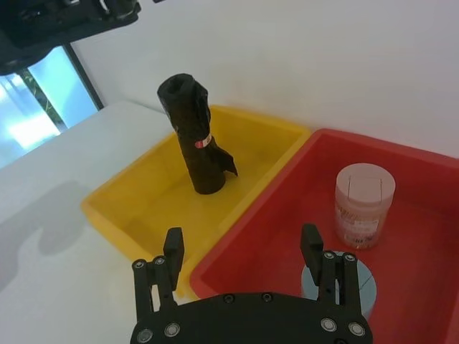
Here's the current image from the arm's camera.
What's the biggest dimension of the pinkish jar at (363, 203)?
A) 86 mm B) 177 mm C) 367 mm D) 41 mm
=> A
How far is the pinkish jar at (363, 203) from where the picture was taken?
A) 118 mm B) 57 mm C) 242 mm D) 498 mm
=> C
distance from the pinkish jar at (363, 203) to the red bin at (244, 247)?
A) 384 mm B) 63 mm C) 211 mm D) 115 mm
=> D
